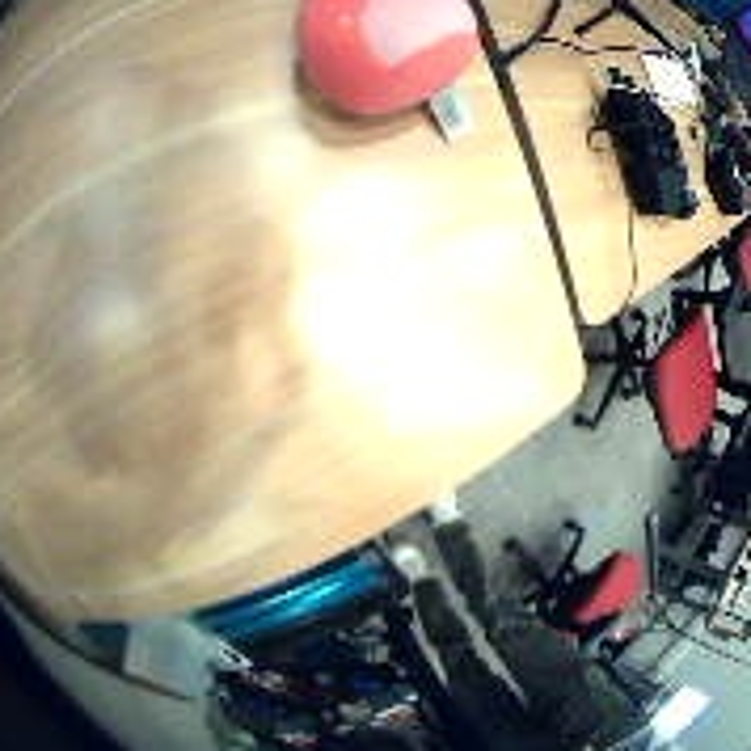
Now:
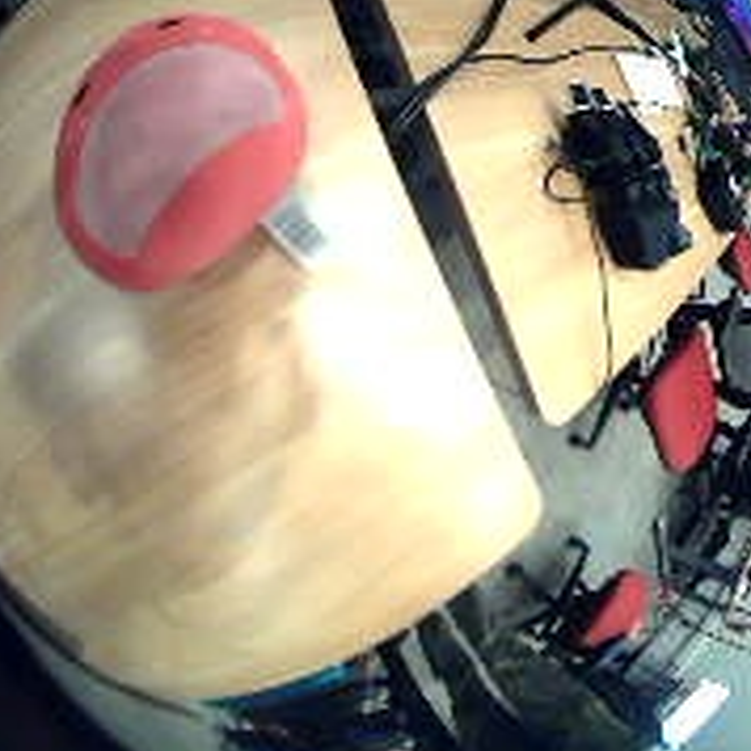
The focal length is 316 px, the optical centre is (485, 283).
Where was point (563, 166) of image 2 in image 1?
[600, 127]
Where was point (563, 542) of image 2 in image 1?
[559, 524]
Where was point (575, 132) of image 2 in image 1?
[611, 103]
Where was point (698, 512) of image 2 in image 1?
[690, 515]
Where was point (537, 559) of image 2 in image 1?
[533, 539]
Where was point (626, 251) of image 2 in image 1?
[646, 197]
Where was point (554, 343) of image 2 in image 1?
[591, 257]
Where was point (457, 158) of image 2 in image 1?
[527, 107]
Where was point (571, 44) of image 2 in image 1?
[608, 41]
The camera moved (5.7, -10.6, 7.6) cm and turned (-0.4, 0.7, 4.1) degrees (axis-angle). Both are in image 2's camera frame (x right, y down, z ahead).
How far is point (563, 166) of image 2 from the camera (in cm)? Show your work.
In image 1: (600, 127)
Lens distortion: too large to triangulate
Depth ≈ 32.6 cm
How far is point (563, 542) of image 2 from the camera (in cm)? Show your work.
In image 1: (559, 524)
Lens distortion: too large to triangulate
Depth ≈ 120.1 cm
